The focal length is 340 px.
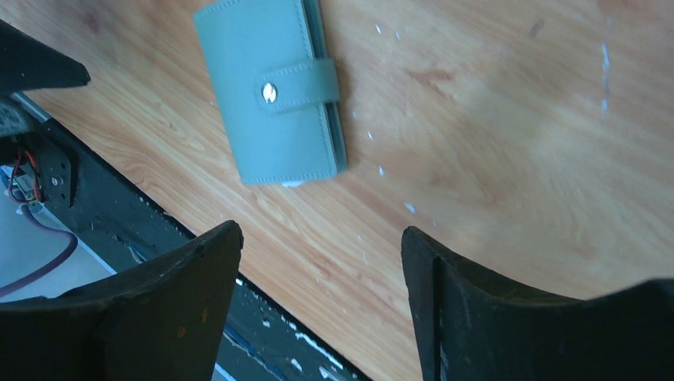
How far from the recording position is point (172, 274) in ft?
0.300

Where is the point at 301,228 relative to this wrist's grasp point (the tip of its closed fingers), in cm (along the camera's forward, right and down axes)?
(8.6, -1.6, 1.0)

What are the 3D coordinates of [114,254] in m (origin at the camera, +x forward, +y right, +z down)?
(0.357, -0.232, 0.070)

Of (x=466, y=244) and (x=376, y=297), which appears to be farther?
(x=376, y=297)

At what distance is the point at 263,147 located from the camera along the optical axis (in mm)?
200

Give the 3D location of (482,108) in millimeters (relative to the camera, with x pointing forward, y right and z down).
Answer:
(161, 70, -38)

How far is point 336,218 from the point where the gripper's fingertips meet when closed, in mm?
71

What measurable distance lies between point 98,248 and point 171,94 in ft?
0.743

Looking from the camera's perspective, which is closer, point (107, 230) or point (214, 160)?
point (214, 160)

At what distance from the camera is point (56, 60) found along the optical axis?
0.759ft

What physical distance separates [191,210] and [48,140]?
182 millimetres

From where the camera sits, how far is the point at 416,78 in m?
0.169

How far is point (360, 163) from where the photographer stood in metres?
0.199

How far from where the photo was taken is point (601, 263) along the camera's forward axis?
0.161 metres

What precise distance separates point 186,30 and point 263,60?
0.263 ft

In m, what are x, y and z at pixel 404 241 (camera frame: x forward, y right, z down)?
(0.137, 0.029, 0.021)

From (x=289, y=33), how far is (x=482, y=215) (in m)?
0.136

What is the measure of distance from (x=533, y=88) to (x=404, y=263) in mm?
96

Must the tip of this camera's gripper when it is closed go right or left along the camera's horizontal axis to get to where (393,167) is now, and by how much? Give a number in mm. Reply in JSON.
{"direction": "right", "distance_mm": 39}

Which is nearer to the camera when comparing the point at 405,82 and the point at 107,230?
the point at 405,82

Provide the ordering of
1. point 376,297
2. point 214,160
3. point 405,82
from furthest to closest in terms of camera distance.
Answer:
1. point 214,160
2. point 376,297
3. point 405,82

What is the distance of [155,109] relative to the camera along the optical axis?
0.857 feet

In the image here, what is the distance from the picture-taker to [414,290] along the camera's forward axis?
0.404ft

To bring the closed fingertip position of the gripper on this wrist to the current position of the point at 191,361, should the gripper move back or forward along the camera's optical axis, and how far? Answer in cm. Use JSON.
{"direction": "back", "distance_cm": 5.2}

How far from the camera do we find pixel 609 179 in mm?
148

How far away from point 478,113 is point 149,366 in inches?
6.29

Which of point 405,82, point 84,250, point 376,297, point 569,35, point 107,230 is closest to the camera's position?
point 569,35
